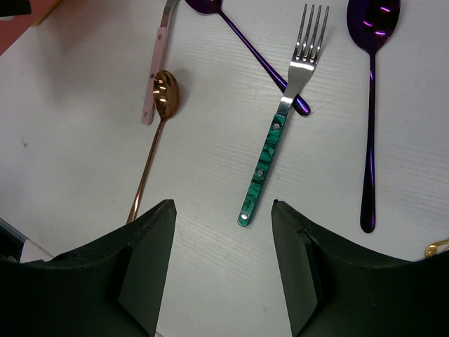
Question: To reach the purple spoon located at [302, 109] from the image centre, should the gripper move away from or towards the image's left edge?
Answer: Away from.

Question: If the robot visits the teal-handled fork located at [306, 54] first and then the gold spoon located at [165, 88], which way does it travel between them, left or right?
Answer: Left.

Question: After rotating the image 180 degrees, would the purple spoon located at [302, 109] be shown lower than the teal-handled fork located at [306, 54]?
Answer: No.

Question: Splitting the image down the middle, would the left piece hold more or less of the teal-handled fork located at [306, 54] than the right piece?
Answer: Less.

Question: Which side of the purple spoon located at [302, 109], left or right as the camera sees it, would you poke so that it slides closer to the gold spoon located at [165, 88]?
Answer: Right.

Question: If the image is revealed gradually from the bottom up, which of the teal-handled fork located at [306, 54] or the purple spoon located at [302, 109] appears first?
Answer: The purple spoon.

